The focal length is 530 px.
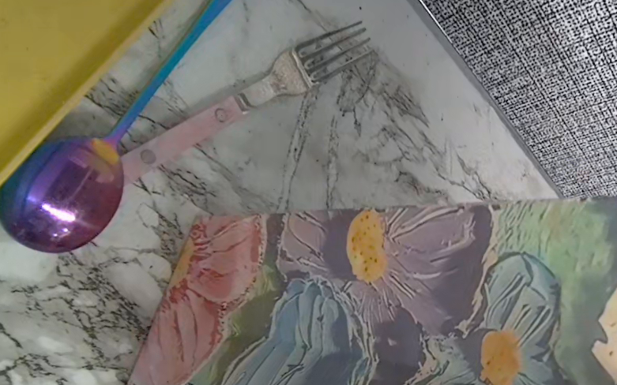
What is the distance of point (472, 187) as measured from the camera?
1.548 feet

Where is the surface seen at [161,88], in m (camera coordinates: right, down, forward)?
(-0.070, -0.047, 0.335)

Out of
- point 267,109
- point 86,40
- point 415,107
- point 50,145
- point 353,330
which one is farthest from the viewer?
point 415,107

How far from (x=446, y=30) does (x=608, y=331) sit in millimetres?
431

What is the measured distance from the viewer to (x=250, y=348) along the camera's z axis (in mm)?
228

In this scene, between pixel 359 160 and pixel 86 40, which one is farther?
pixel 359 160

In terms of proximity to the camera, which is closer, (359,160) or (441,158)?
(359,160)

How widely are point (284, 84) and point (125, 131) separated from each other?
100 mm

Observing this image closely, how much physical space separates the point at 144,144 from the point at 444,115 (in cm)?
24.2

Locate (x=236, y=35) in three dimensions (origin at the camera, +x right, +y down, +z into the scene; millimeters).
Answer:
(-35, -82, 363)

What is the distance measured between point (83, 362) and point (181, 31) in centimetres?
17.1

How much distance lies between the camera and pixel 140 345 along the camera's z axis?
0.31m

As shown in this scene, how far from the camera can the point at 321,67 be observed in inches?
15.46

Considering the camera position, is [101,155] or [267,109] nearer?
[101,155]

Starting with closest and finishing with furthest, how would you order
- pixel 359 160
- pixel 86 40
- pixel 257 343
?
pixel 257 343
pixel 86 40
pixel 359 160

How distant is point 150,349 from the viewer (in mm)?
300

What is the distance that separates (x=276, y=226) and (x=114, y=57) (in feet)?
0.38

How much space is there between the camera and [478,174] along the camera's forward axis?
1.570 ft

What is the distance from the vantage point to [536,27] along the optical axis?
460mm

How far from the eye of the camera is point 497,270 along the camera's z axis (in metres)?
0.15

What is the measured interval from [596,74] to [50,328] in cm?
44.8

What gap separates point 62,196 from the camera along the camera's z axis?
289 millimetres

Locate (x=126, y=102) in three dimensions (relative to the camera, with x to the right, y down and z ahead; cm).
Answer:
(-8.4, -3.8, 32.5)
